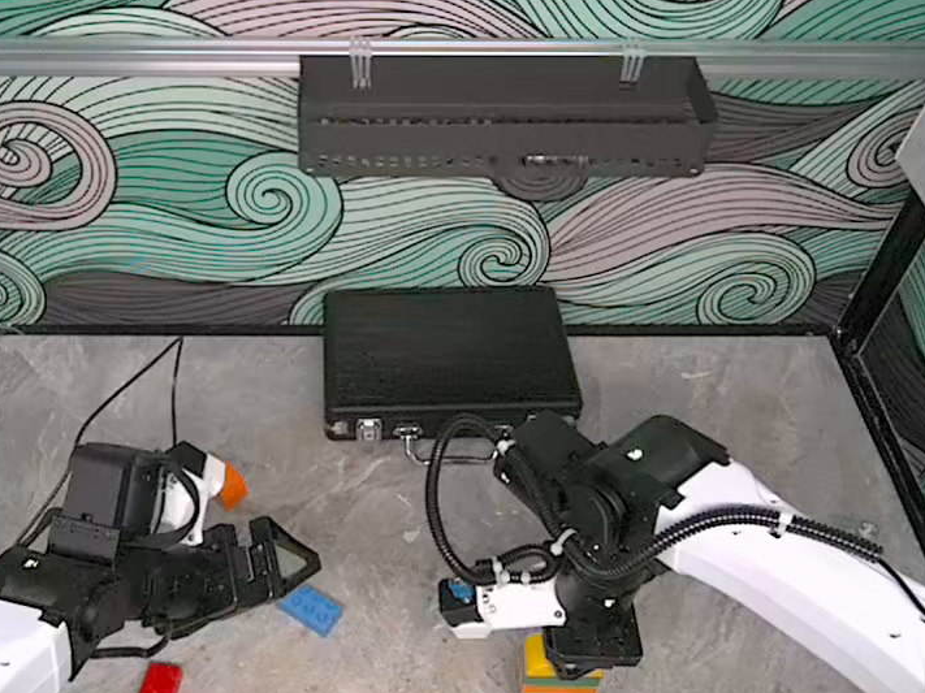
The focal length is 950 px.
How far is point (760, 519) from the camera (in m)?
0.537
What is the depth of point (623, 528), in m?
0.586
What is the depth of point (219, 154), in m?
1.087
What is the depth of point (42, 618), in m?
0.562
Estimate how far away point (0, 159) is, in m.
1.088
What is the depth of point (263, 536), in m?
0.732
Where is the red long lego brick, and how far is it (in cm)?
(161, 683), 90.9 cm
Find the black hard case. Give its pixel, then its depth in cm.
(392, 362), 113.4 cm
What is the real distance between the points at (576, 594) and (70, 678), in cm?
35.0
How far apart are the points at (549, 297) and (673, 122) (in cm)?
29.7
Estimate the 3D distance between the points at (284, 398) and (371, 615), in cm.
32.0
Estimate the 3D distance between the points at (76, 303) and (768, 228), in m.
0.887
